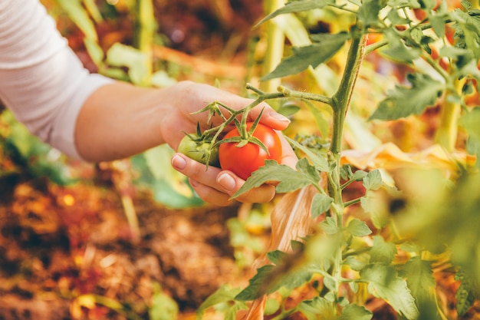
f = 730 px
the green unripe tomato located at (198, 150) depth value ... 25.2 inches
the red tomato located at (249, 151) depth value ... 24.2 inches
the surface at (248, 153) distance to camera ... 24.2 inches
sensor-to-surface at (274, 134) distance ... 25.1 inches
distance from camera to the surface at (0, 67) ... 31.5 inches
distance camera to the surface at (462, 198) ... 15.1 inches
